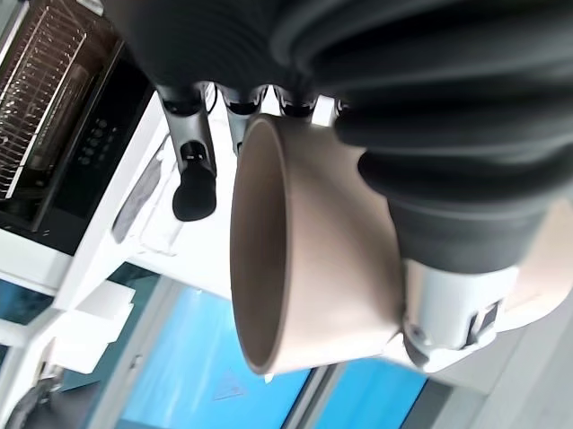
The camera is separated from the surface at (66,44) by 65.6cm.
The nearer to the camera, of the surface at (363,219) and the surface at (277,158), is the surface at (363,219).
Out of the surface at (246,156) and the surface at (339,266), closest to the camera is the surface at (339,266).
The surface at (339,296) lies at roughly 8.0cm from the camera.
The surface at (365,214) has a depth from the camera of 8.5cm.
